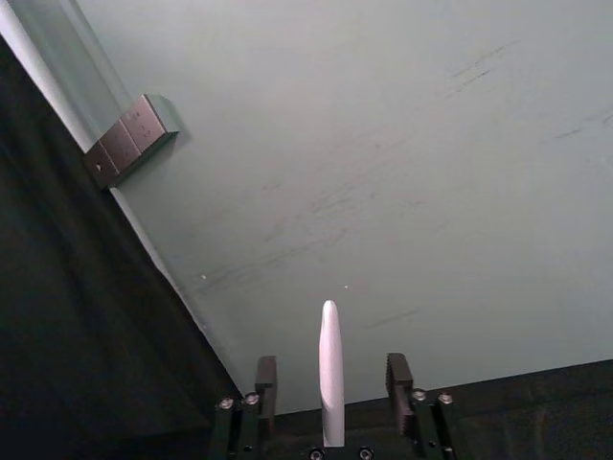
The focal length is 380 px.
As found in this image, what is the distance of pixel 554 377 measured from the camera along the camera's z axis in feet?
1.04

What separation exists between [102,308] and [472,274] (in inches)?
31.08

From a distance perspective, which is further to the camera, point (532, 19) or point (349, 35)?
point (349, 35)

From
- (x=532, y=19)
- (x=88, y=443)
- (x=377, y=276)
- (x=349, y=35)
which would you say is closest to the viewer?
(x=532, y=19)

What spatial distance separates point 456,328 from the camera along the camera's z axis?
0.68 meters

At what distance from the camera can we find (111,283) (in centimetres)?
87.2

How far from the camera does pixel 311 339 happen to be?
82.0 centimetres

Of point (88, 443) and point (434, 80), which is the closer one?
point (434, 80)

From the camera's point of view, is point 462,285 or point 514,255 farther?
point 462,285

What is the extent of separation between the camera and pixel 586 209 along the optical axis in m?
0.54

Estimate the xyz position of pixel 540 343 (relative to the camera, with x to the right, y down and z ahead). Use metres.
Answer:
(0.396, 0.190, 0.630)

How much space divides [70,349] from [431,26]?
927 millimetres

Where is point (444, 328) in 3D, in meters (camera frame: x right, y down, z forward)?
(0.255, 0.178, 0.689)

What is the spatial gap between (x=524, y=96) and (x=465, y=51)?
106 mm

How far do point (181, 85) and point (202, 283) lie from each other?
17.44 inches

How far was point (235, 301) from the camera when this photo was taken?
0.88 meters

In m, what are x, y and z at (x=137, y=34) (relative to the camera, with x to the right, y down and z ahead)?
(-0.339, -0.396, 0.752)

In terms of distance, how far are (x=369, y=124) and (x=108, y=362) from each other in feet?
2.49

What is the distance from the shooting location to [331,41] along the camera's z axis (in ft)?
2.01

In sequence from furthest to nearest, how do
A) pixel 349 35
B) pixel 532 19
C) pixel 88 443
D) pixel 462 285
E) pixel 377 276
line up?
pixel 88 443
pixel 377 276
pixel 462 285
pixel 349 35
pixel 532 19

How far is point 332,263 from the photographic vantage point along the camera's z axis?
0.74m

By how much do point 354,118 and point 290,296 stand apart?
38.9 cm

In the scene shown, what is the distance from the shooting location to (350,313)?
76.1cm
